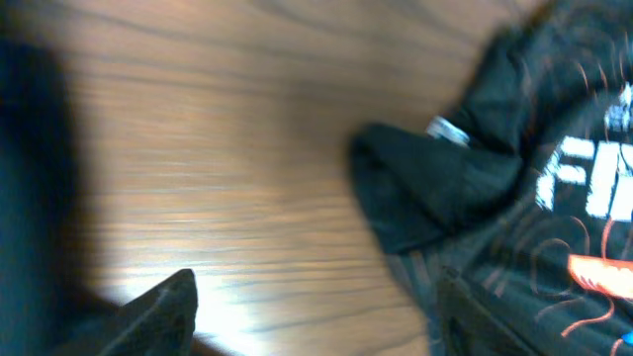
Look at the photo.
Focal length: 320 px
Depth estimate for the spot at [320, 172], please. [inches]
7.9 in

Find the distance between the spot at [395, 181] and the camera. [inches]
8.2 in

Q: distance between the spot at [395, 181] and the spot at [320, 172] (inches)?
1.9 in

